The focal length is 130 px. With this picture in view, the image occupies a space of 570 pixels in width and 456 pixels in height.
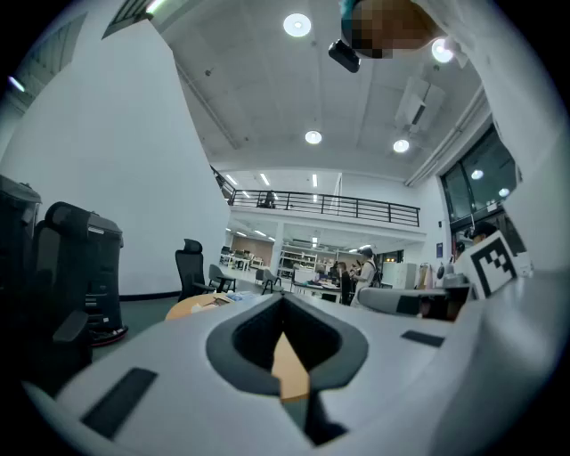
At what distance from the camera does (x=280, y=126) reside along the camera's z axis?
13.236ft

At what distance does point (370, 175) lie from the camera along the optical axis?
4.345 meters

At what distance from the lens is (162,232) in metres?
1.553

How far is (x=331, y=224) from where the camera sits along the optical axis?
13.553ft

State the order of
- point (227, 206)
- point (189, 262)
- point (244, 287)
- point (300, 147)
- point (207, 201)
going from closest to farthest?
1. point (189, 262)
2. point (207, 201)
3. point (227, 206)
4. point (244, 287)
5. point (300, 147)

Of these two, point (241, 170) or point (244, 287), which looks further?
point (241, 170)

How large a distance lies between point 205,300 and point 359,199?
491.3 cm

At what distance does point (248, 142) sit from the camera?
4.849m

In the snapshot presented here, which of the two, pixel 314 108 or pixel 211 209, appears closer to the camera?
pixel 211 209

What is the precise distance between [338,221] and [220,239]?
3.415 metres

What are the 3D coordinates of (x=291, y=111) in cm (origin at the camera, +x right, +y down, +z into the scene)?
(20.6, -365.6, 344.0)

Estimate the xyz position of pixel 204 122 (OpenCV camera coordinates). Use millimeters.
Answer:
(-3013, -3954, 3802)

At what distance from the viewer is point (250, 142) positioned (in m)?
4.829

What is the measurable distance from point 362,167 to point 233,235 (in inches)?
289.22

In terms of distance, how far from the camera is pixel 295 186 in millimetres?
7030

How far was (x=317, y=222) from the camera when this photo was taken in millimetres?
4236

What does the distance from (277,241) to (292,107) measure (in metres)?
4.300

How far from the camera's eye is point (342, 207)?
4555 millimetres

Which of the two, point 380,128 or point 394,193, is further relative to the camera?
point 394,193

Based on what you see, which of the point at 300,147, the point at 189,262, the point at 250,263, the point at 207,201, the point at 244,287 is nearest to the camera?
the point at 189,262

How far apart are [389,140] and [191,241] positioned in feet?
20.242

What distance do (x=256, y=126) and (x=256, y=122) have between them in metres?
0.193

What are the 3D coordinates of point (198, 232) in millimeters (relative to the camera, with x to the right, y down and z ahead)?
(-1654, 93, 2301)
